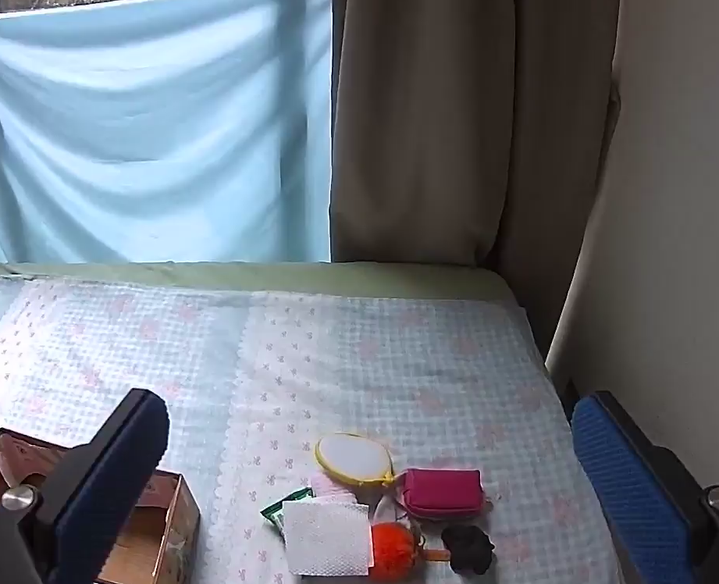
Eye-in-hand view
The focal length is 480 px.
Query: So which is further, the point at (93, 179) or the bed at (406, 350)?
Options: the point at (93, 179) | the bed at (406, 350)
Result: the point at (93, 179)
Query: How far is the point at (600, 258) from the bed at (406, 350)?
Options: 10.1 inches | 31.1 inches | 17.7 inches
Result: 17.7 inches
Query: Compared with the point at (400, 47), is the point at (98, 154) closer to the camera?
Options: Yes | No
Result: No
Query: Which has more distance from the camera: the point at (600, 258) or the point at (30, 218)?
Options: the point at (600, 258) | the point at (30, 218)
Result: the point at (30, 218)
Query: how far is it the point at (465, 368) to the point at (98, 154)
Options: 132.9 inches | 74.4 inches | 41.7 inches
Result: 41.7 inches
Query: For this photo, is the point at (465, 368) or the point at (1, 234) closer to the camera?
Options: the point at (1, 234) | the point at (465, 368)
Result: the point at (465, 368)
